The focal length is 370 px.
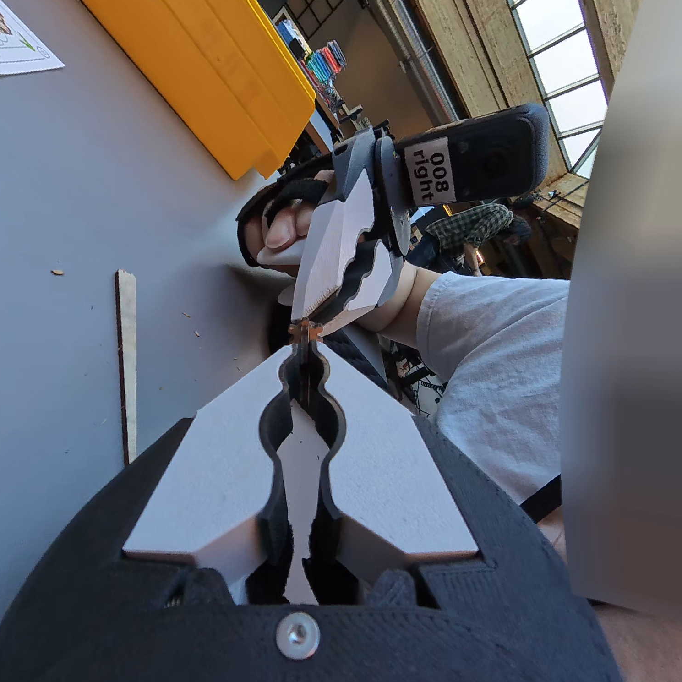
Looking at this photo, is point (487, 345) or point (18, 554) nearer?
point (18, 554)

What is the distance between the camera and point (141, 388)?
14.2 centimetres

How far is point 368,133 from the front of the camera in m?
0.226

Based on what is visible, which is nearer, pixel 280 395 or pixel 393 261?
pixel 280 395

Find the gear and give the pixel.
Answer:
(303, 333)

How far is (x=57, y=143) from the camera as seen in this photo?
7.22 inches

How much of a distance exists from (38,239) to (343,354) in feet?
0.738

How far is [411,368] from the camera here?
3223mm

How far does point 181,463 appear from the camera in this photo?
7.7 centimetres

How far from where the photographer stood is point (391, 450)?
0.084 metres

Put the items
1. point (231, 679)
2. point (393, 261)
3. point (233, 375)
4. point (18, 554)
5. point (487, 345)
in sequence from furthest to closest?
point (487, 345)
point (393, 261)
point (233, 375)
point (18, 554)
point (231, 679)

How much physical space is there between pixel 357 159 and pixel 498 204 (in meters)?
2.743

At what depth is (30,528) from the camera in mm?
86

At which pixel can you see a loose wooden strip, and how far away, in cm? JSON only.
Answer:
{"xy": [126, 368], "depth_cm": 13.8}

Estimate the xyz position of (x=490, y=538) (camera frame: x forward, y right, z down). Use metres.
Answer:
(0.065, 0.027, 0.036)

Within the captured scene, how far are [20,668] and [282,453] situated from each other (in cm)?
15.7

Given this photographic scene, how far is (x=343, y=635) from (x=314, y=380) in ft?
0.271

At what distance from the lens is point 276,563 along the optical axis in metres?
0.146

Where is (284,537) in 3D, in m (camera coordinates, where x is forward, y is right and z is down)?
(0.150, -0.025, 0.086)
